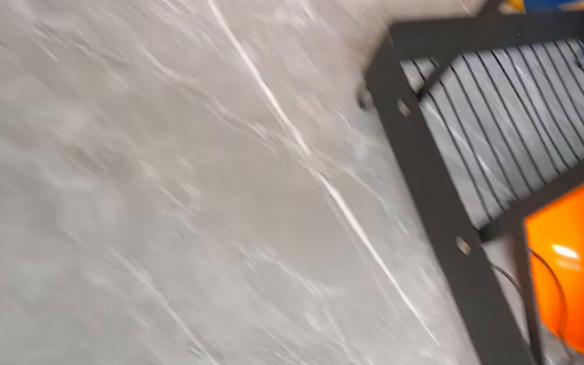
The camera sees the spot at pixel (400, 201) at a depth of 37.1 cm.
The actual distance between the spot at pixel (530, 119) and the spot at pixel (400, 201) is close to 16.1 cm.
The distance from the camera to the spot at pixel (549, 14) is 40.4 cm.
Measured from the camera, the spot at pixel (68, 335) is 30.1 cm away.
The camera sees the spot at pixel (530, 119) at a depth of 42.7 cm.
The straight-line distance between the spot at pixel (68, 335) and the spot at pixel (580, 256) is 31.2 cm.
